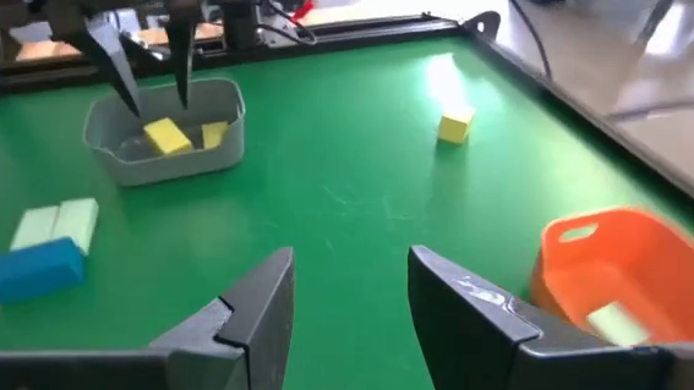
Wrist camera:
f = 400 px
the blue block at (28, 272) distance from fingertips: 30.1 cm
gripper lateral delta to the orange tray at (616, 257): 22.3 cm to the right
the yellow block at (170, 141) distance along gripper axis: 31.2 cm
end effector lateral offset to the yellow block at (170, 141): 16.8 cm to the left
the orange tray along-axis offset from the fingertips: 18.5 cm
